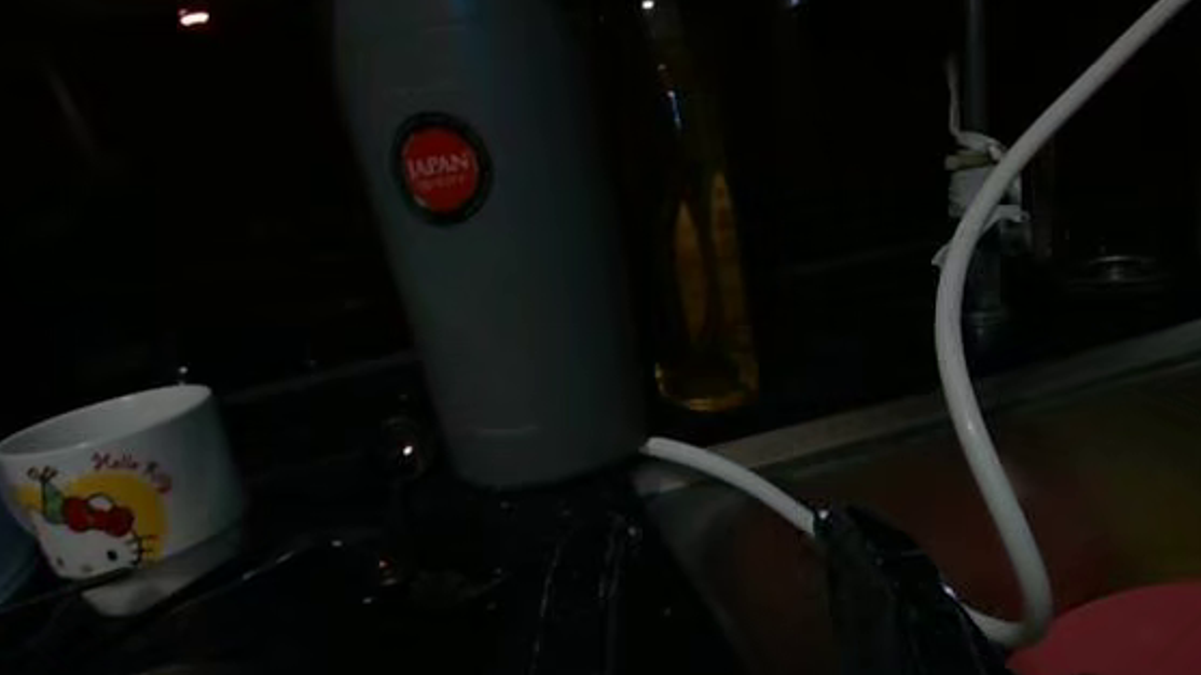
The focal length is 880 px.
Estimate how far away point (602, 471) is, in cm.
46.0
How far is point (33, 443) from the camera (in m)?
0.388
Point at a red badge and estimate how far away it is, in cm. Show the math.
Position in the image: (440, 156)
Opposite edges: (412, 121), (473, 213)
Size in pixels = √((473 − 412)² + (213 − 121)²) = 110 px
Physical size ≈ 4.6 cm
Depth = focal length × physical size ÷ size in pixels = 880 × 4.6 ÷ 110 = 36.8 cm
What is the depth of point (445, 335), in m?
0.422
